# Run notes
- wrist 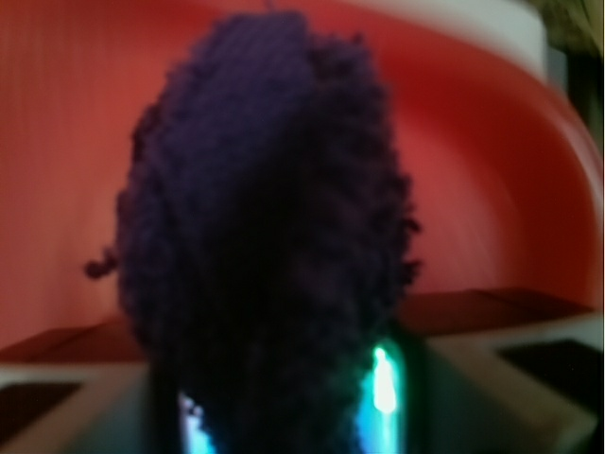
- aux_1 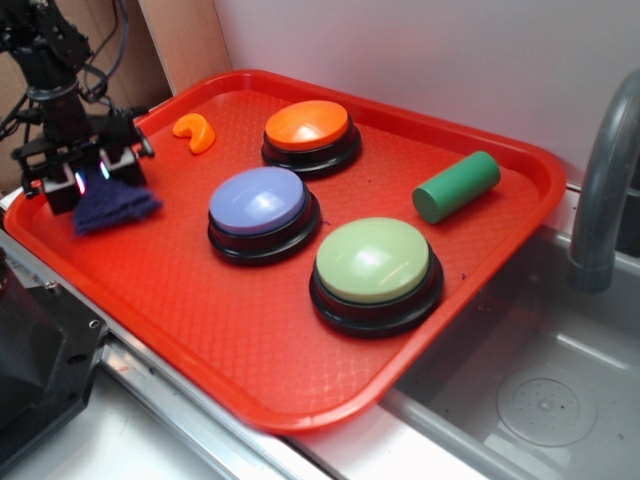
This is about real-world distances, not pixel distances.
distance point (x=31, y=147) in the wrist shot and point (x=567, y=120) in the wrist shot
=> 13.0cm
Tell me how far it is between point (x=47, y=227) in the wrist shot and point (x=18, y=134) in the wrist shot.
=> 2.5cm
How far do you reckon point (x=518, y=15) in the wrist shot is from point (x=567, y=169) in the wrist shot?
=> 6.0cm
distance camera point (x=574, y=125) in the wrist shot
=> 6.7cm
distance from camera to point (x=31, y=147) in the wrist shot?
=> 7.2cm
